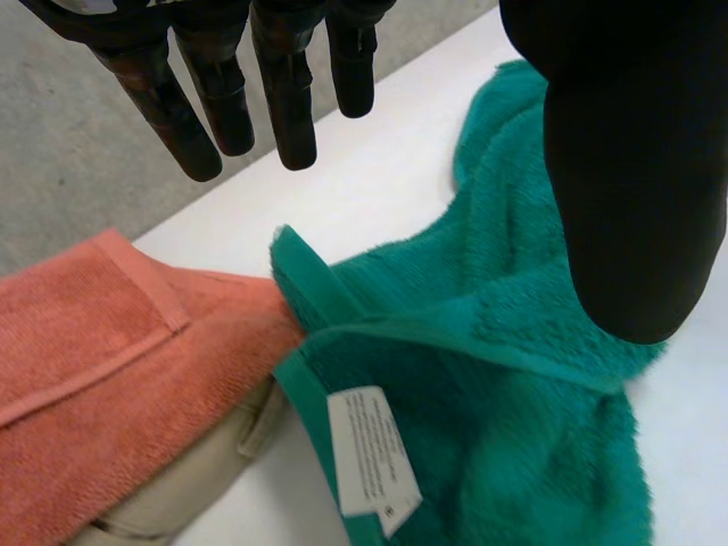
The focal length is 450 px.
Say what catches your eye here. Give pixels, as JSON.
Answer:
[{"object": "beige cloth", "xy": [193, 488]}, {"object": "orange towel", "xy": [102, 375]}, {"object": "white care label", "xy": [369, 454]}, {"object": "green towel", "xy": [489, 387]}]

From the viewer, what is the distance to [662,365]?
0.970ft

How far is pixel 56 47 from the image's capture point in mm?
448

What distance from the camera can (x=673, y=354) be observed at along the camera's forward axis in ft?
0.983
